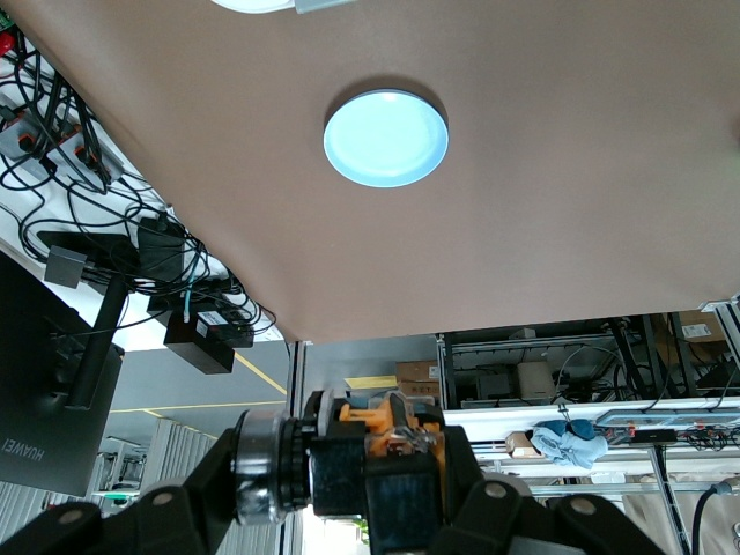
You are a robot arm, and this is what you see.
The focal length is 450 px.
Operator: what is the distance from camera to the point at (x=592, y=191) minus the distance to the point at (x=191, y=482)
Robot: 26.8 in
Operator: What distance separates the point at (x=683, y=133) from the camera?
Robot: 26.9 in
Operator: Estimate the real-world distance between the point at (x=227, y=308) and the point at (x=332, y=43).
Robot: 30.0 in
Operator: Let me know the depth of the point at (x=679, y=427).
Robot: 86.6 in
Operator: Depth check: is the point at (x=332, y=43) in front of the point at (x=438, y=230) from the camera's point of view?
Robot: yes
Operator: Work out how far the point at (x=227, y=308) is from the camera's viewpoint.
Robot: 45.0 in
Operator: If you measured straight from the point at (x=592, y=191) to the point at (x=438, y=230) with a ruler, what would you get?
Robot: 11.3 in
